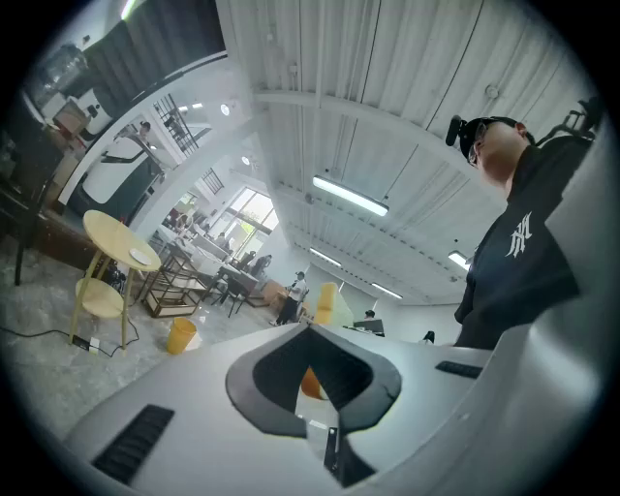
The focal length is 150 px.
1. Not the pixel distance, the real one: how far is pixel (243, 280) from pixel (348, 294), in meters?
It comes to 3.15 metres.
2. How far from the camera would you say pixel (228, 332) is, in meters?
Maybe 1.81 metres.
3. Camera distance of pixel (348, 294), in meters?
4.49 metres from the camera.
